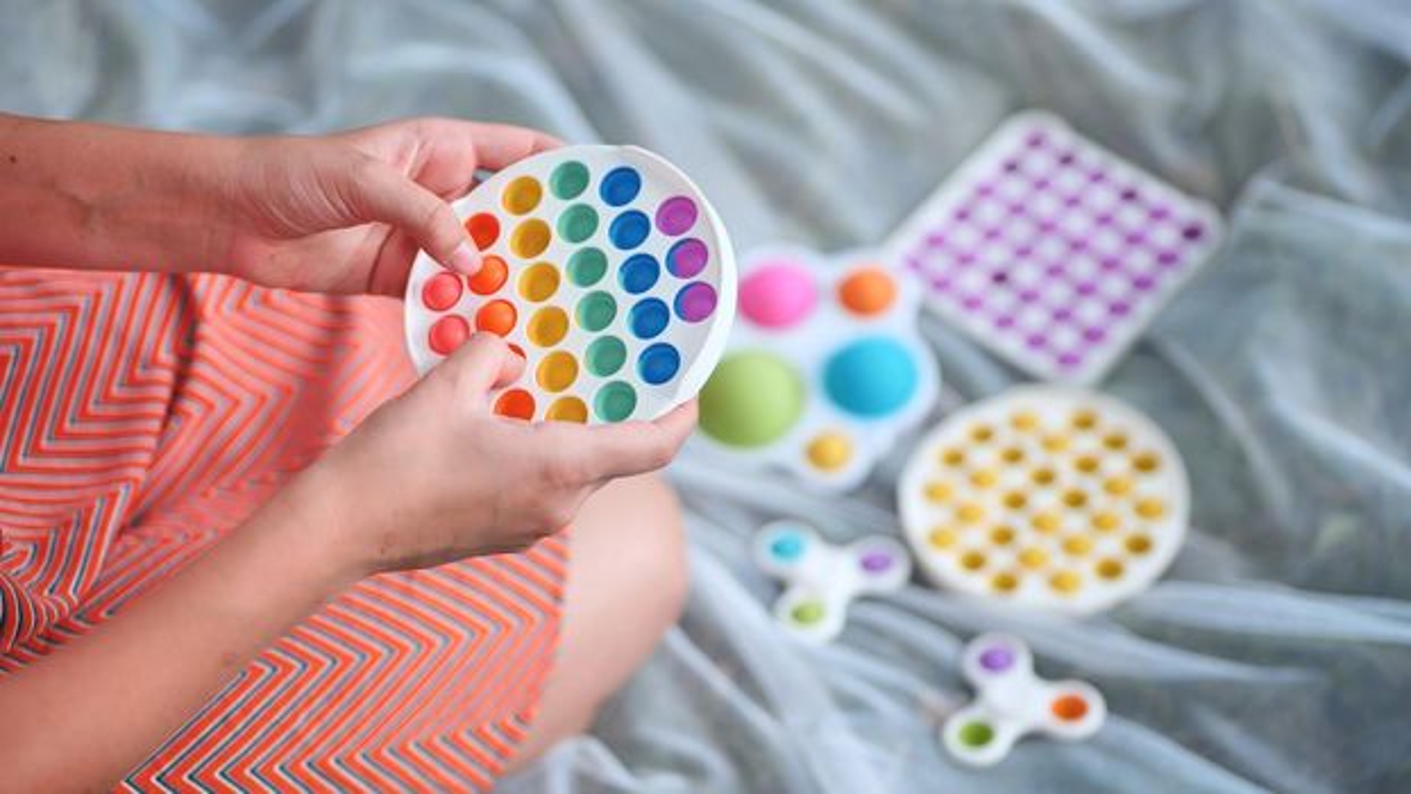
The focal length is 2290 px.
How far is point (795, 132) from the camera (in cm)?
115.4
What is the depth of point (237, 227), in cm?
87.8
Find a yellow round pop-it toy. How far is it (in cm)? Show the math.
Location: (1046, 500)
Edge pixels: (899, 500), (1187, 502)
Size in the image = sqrt((1187 - 899)^2 + (502 - 500)^2) = 288 px
Actual size ≈ 12.9 cm
Depth = focal length * actual size / size in the image = 2290 * 12.9 / 288 = 102.6 cm
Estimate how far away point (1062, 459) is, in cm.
103.3
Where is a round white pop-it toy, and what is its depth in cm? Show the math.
Location: (586, 284)
Edge pixels: (407, 291), (733, 280)
Size in the image = sqrt((733 - 407)^2 + (291 - 280)^2) = 326 px
Actual size ≈ 12.0 cm
Depth = focal length * actual size / size in the image = 2290 * 12.0 / 326 = 84.3 cm
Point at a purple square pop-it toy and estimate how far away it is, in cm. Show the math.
Location: (1053, 248)
Edge pixels: (888, 241), (1207, 255)
Size in the image = sqrt((1207 - 888)^2 + (255 - 241)^2) = 319 px
Actual size ≈ 15.7 cm
Depth = focal length * actual size / size in the image = 2290 * 15.7 / 319 = 112.7 cm
